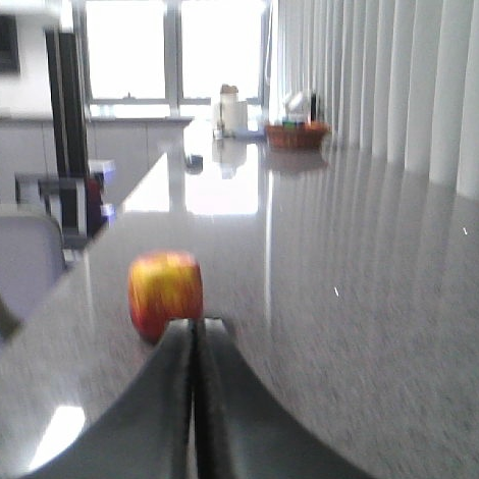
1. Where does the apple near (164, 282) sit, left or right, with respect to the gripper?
left
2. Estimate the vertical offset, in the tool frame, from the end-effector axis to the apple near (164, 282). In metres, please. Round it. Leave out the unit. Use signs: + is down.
0.12
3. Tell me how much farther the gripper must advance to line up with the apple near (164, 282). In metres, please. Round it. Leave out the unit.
0.27
